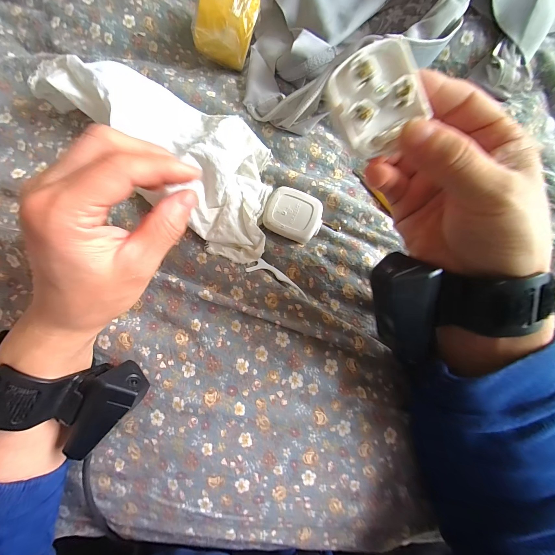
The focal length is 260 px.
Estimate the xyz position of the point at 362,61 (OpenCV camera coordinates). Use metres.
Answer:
(0.042, -0.108, 0.129)

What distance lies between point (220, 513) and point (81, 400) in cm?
14.6

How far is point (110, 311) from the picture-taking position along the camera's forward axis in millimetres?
162

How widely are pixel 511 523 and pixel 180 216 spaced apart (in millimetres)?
302

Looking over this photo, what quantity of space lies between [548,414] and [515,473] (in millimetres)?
48

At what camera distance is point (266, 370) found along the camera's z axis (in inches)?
8.43

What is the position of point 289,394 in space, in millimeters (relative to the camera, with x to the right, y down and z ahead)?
(10, 97, 212)

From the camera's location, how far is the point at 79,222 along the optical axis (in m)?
0.13

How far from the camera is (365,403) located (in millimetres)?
216

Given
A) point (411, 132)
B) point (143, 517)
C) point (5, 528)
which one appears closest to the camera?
point (411, 132)

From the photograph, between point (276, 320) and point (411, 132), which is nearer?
point (411, 132)

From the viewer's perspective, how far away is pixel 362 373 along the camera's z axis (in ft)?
0.74

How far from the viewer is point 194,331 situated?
0.721 feet

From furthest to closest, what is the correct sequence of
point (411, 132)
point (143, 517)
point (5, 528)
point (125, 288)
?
point (143, 517) > point (5, 528) > point (125, 288) > point (411, 132)

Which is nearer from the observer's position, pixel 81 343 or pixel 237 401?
pixel 81 343

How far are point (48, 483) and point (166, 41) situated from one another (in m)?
0.42

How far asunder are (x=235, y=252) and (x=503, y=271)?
18.1 centimetres

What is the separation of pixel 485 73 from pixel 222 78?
26.0 cm

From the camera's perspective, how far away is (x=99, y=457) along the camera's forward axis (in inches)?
8.78

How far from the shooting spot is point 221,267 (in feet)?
0.73

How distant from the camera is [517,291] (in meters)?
0.14

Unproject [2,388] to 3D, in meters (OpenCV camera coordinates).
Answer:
(-0.169, 0.068, 0.159)
